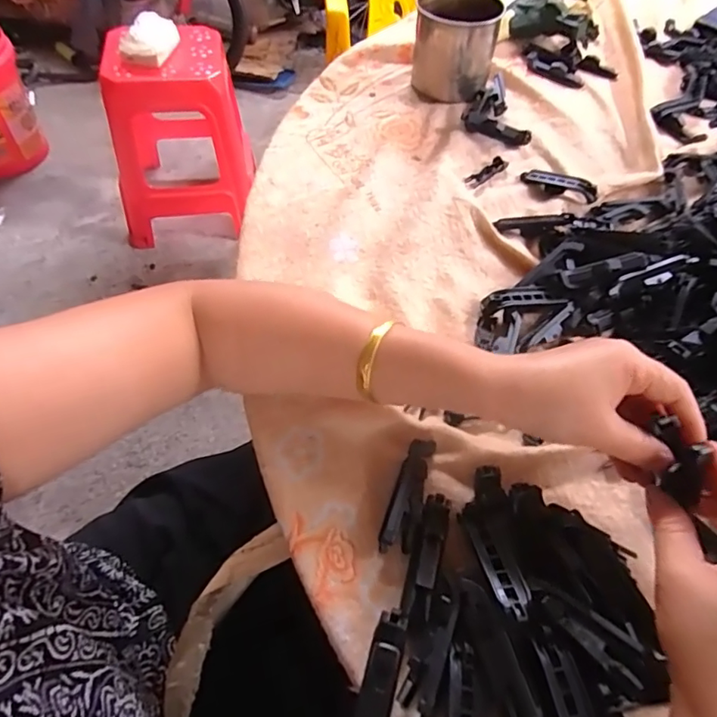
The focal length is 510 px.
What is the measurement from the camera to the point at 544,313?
0.408 meters

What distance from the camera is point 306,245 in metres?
0.440

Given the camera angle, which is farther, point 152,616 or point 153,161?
point 153,161

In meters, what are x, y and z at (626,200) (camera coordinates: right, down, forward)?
(0.257, -0.152, 0.470)

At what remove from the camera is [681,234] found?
1.304 feet

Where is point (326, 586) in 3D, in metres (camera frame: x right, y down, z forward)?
(-0.018, 0.134, 0.311)

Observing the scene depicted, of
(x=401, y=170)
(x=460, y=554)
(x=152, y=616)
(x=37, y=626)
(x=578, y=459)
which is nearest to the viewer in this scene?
(x=37, y=626)

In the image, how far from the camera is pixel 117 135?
1181mm

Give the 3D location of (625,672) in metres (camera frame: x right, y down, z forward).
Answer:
(0.131, 0.153, 0.257)

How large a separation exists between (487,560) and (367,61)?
57.1 cm

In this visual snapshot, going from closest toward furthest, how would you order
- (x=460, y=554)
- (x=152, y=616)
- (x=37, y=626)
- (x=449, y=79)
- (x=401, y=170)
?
1. (x=37, y=626)
2. (x=460, y=554)
3. (x=152, y=616)
4. (x=401, y=170)
5. (x=449, y=79)

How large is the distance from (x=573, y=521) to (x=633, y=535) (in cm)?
5.8

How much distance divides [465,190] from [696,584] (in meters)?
0.367

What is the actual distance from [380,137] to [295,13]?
172.4 centimetres

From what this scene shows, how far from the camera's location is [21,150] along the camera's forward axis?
1.450 metres

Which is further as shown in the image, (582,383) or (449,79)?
(449,79)

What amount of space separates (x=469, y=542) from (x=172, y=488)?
38.5cm

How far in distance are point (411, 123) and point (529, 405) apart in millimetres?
386

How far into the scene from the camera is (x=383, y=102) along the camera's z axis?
0.560 metres

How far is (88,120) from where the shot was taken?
1.801 meters

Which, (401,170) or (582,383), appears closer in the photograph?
(582,383)

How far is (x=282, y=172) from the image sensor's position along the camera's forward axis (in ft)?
1.610

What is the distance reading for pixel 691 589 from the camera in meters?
0.241
